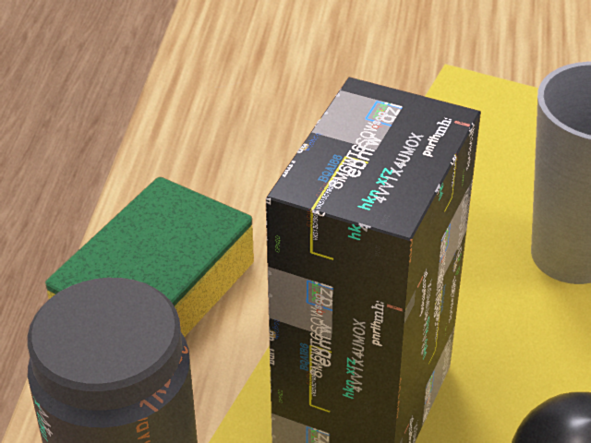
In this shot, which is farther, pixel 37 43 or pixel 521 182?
pixel 37 43

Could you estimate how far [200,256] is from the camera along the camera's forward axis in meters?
0.673

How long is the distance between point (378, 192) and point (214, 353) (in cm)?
19.7

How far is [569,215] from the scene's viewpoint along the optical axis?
66.8cm

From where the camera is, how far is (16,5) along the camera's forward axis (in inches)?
92.36

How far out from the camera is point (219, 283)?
68.9 centimetres

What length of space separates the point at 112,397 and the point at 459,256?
200mm

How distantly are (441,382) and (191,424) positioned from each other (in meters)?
0.181

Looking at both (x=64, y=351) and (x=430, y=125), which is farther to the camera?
(x=430, y=125)

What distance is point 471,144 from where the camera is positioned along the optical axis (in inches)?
21.54

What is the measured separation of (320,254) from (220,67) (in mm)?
365

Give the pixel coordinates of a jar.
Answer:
(111, 366)

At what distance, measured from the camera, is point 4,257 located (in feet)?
6.114

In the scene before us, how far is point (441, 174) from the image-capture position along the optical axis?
515 mm

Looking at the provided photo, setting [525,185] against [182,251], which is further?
[525,185]

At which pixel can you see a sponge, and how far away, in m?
(168, 249), 0.676 m

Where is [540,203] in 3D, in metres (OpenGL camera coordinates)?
(0.131, 0.010, -0.682)

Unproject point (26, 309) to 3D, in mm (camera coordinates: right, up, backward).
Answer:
(-378, -124, -1787)

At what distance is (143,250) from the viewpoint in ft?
2.217
